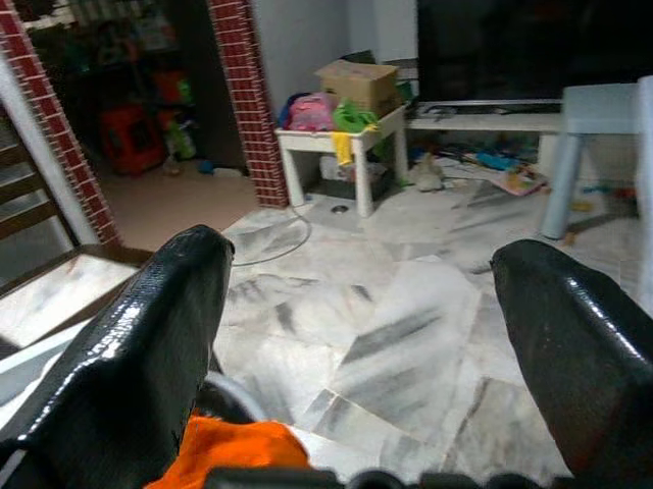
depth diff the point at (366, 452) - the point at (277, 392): -181 mm
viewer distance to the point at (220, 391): 441 mm
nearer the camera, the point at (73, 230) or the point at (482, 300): The point at (73, 230)
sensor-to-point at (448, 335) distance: 1222 mm
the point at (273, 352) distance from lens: 1265 mm
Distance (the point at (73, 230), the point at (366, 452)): 979 mm
